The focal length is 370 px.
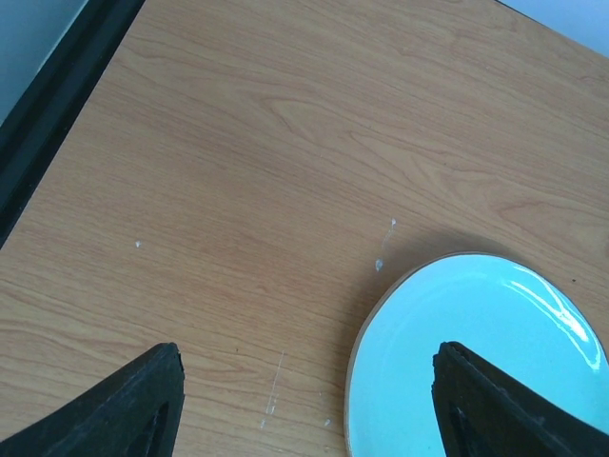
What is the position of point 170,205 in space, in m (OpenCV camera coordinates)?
(-0.084, -0.016, 0.240)

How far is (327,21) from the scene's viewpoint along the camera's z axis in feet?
0.989

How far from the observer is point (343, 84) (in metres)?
0.291

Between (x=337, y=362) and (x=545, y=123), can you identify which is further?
(x=545, y=123)

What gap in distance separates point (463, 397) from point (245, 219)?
190 millimetres

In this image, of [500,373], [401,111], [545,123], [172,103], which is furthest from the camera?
[545,123]

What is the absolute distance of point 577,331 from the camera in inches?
10.35

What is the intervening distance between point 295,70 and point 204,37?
7.1 centimetres

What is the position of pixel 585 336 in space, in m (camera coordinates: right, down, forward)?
(0.202, 0.076, 0.262)

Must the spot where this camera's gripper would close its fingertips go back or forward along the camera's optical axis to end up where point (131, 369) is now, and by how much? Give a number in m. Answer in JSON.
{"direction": "back", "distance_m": 0.019}

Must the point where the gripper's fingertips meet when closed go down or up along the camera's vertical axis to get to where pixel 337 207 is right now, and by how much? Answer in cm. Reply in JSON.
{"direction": "up", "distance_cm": 5.1}

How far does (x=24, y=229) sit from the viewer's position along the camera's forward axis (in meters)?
0.217

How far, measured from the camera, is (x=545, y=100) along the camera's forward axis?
1.105 ft

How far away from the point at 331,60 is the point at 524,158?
0.184 metres

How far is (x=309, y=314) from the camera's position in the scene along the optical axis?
244 millimetres

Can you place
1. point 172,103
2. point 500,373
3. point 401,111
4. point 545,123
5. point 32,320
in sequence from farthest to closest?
point 545,123 → point 401,111 → point 172,103 → point 32,320 → point 500,373

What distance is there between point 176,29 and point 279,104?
0.092 m

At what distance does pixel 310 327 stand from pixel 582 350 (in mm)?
197

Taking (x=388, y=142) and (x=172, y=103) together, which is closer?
(x=172, y=103)

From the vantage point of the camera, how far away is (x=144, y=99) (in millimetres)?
252

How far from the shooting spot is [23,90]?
0.866 ft

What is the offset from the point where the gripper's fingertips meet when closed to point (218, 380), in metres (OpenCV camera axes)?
(-0.051, 0.056, 0.128)

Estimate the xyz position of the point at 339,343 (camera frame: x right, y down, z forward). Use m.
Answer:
(0.025, 0.075, 0.244)

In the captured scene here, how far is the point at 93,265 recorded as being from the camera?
0.727ft

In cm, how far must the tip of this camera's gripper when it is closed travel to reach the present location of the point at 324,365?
15.3

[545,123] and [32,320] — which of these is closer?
[32,320]

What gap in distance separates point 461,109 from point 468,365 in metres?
0.287
